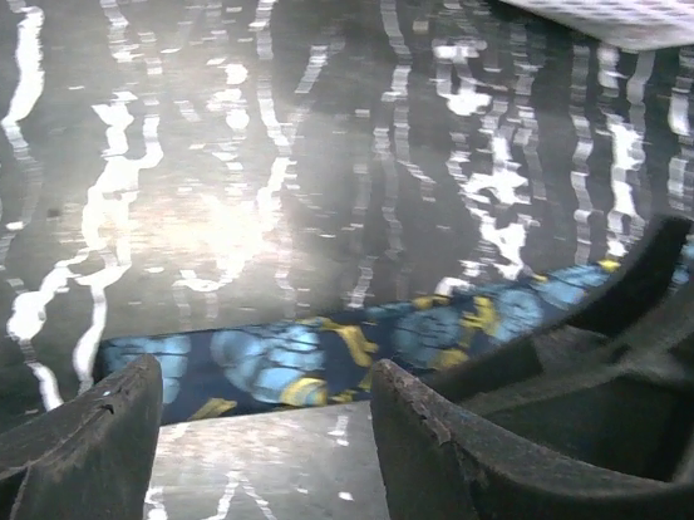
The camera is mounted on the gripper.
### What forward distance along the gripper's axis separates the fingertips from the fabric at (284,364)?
Roughly 60 mm.

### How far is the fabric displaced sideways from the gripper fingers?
Maybe 8 mm to the right.

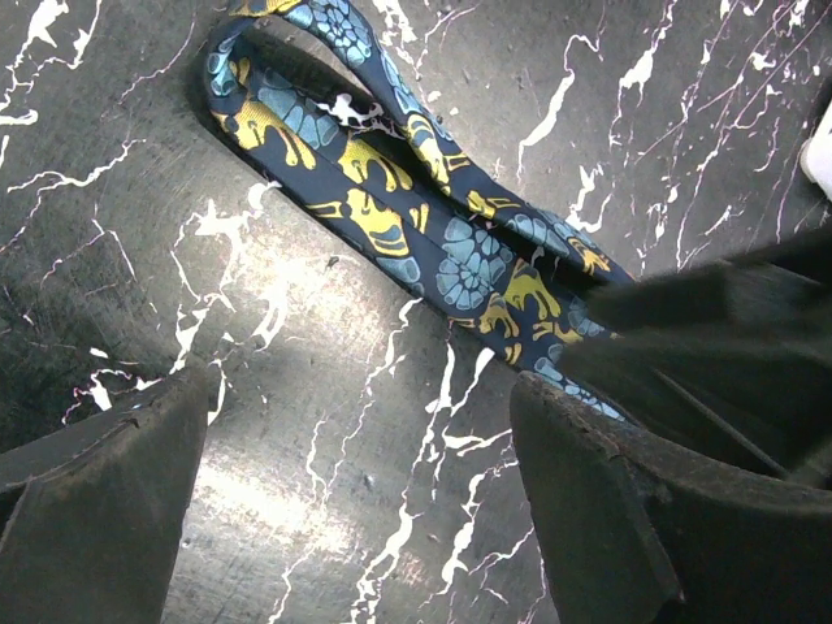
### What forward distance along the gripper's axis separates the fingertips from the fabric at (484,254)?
Roughly 102 mm.

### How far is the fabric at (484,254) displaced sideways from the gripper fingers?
Maybe 56 mm to the right.

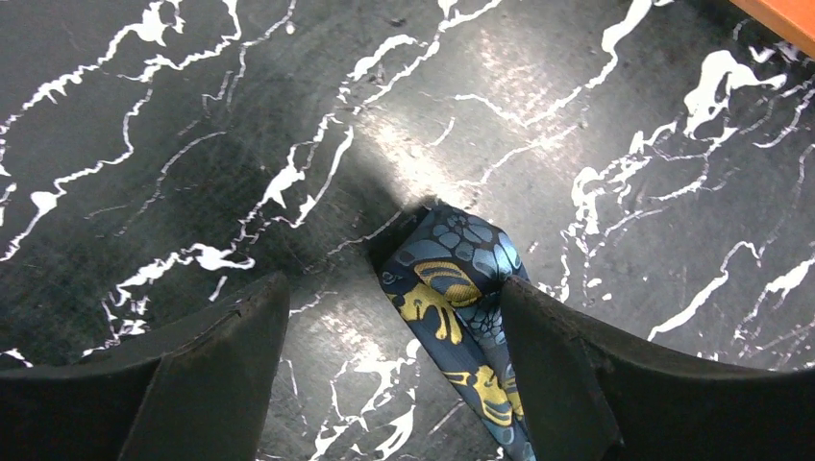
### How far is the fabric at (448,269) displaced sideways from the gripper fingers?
Maybe 19 mm to the right.

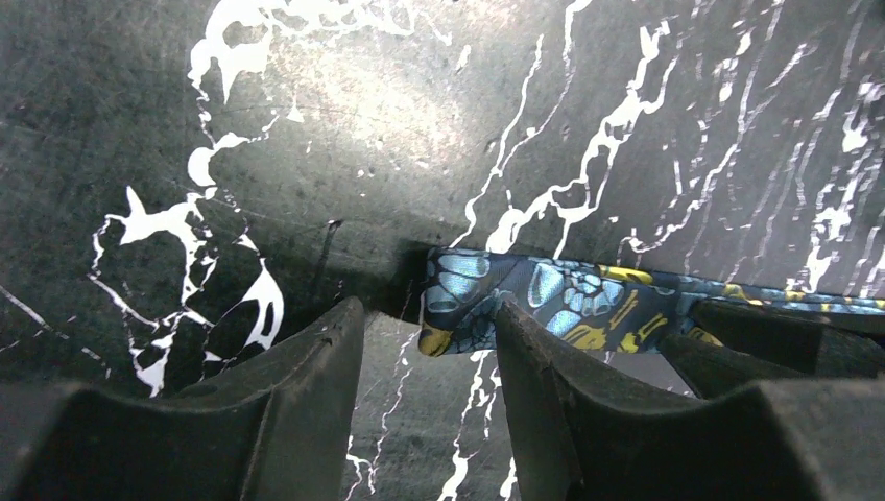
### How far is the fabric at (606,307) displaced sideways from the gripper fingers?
Maybe 74 mm to the right.

